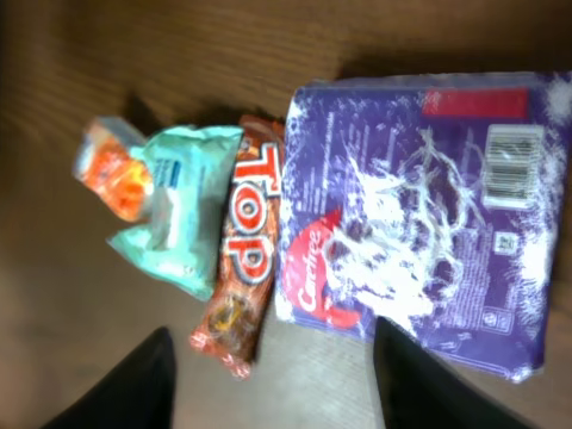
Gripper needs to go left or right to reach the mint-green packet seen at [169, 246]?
The answer is left.
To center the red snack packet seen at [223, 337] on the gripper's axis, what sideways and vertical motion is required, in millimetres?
Move 28 millimetres left and 117 millimetres down.
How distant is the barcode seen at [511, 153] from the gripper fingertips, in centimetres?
About 12.7 centimetres straight-line.
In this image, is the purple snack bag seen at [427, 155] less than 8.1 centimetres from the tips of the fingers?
Nope.
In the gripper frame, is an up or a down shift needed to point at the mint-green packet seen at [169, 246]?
It's down in the gripper's frame.
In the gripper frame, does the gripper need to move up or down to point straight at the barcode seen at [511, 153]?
Shift up.
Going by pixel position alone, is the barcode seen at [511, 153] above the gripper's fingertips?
Yep.
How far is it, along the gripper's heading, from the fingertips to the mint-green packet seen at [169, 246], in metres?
Estimated 0.153 metres.
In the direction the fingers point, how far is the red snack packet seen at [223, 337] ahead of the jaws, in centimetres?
Roughly 13.3 centimetres ahead of the tips.
